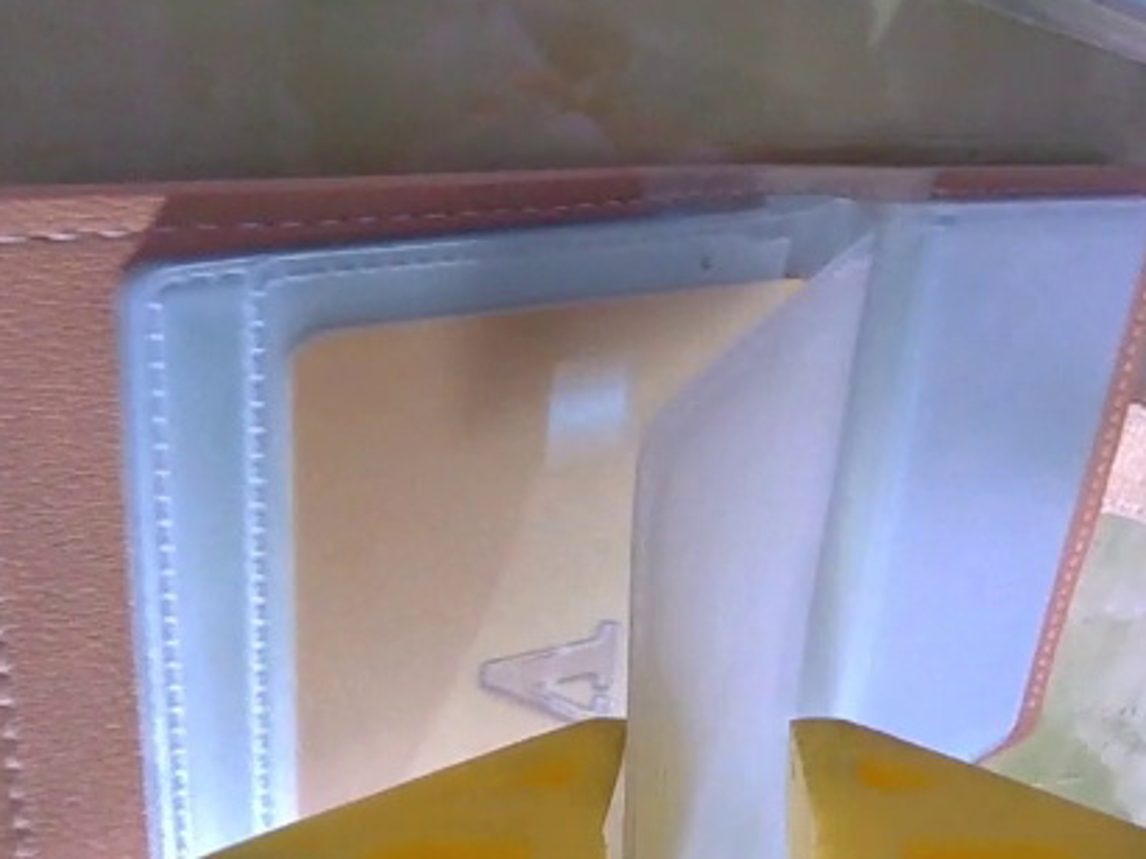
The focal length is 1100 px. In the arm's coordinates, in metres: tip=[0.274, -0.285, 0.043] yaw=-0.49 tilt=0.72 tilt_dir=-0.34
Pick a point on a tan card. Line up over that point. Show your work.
Tan card: at (450, 531)
Where the gripper would land: (587, 603)
Error right in the image ≈ -0.014 m
Error up in the image ≈ 0.014 m
Image right, in the arm's axes = (cos(yaw), sin(yaw)) = (cos(-0.49), sin(-0.49)) = (0.882, -0.471)
Image up, in the arm's axes = (-sin(yaw), cos(yaw)) = (0.471, 0.882)
Move = error right × image right + error up × image up = -0.014 × (0.882, -0.471) + 0.014 × (0.471, 0.882) = (-0.006, 0.019) m
Goal = tip + move = (0.274, -0.285) + (-0.006, 0.019) = (0.268, -0.266) m
Length of the move = √((-0.006)² + 0.019²) = 0.01992 m
Lined up before moving (within 0.02 m)? 0.01992 < 0.02, so yes
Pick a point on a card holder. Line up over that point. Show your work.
Card holder: at (32, 531)
Where the gripper would land: (587, 603)
Error right in the image ≈ -0.044 m
Error up in the image ≈ 0.023 m
Image right, in the arm's axes = (cos(yaw), sin(yaw)) = (cos(-0.49), sin(-0.49)) = (0.882, -0.471)
Image up, in the arm's axes = (-sin(yaw), cos(yaw)) = (0.471, 0.882)
Move = error right × image right + error up × image up = -0.044 × (0.882, -0.471) + 0.023 × (0.471, 0.882) = (-0.028, 0.041) m
Goal = tip + move = (0.274, -0.285) + (-0.028, 0.041) = (0.246, -0.244) m
Length of the move = √((-0.028)² + 0.041²) = 0.050 m
Lined up before moving (within 0.02 m)? 0.050 ≥ 0.02, so no
